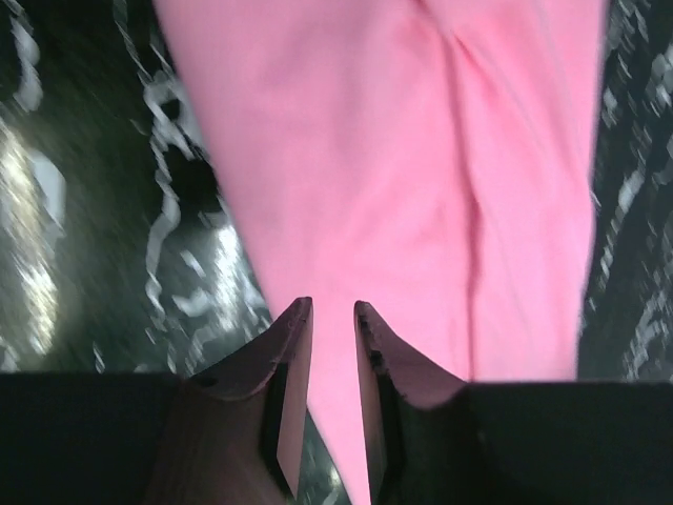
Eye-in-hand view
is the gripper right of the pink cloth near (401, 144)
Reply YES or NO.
NO
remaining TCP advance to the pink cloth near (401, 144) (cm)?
About 9.4 centimetres along the axis.
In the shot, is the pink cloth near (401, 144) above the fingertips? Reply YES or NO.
YES.
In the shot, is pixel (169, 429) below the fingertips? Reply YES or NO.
YES.
